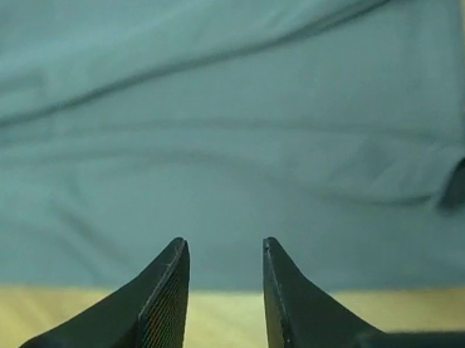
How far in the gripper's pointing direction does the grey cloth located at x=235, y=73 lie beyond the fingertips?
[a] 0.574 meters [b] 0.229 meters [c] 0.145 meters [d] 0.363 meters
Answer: [c] 0.145 meters
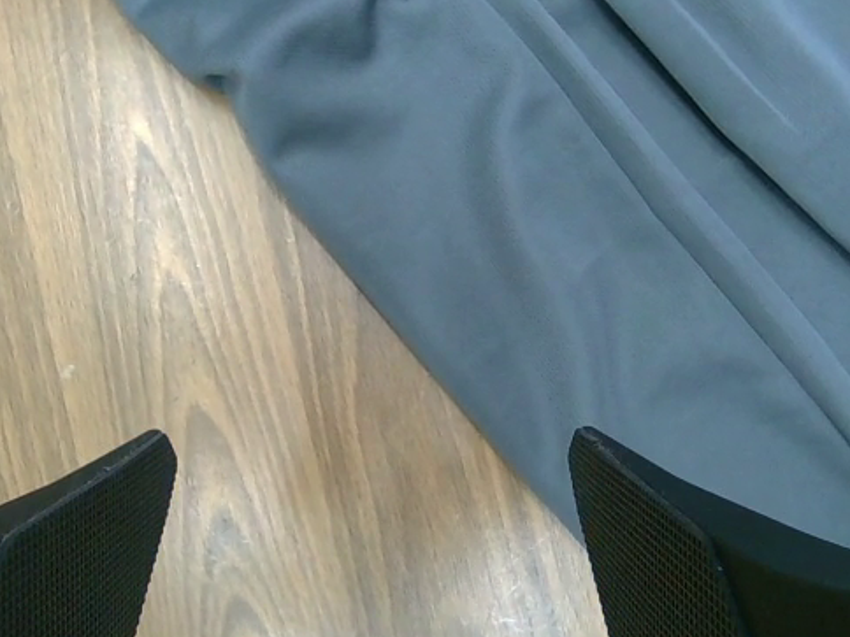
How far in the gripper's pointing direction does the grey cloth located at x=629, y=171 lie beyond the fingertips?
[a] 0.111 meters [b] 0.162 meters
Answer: [a] 0.111 meters
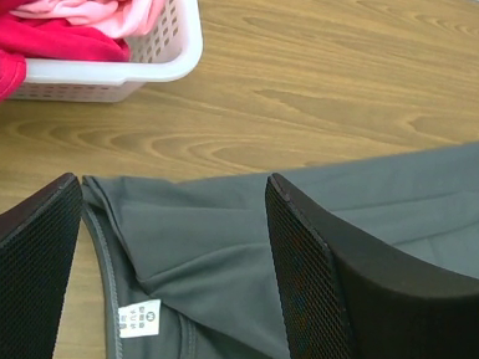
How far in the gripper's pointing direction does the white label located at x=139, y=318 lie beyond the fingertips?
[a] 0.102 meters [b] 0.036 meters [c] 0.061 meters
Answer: [b] 0.036 meters
